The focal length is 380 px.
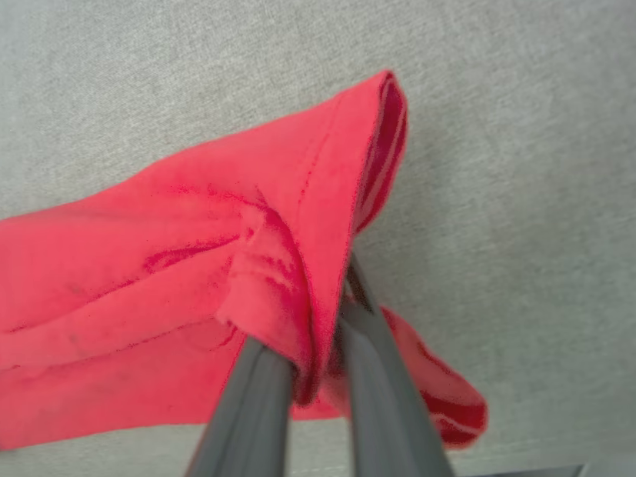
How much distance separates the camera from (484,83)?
0.474 feet

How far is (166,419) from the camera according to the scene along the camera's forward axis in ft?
0.630

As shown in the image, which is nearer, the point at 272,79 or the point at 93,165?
the point at 272,79

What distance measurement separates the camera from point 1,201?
23.1 cm

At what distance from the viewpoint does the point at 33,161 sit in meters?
0.223

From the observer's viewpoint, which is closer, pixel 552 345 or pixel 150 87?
pixel 552 345

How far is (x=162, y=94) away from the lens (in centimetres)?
19.2

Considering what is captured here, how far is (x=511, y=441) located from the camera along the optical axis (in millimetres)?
141

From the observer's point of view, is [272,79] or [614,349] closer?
[614,349]

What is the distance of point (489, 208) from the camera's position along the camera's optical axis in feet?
0.470

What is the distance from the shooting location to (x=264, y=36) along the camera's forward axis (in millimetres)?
176

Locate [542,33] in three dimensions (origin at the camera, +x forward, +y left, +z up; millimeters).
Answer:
(138, -85, 78)

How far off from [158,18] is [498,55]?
0.173 m

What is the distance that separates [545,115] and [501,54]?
29 millimetres

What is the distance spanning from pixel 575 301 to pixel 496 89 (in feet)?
0.277

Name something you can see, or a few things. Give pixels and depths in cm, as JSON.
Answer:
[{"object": "garment", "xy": [133, 269], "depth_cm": 17.6}, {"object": "grey fabric worktop", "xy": [594, 155], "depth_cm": 13.3}]

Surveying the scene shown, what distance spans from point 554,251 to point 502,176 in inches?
1.32

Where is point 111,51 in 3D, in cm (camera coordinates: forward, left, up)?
(20.9, 11.8, 10.7)
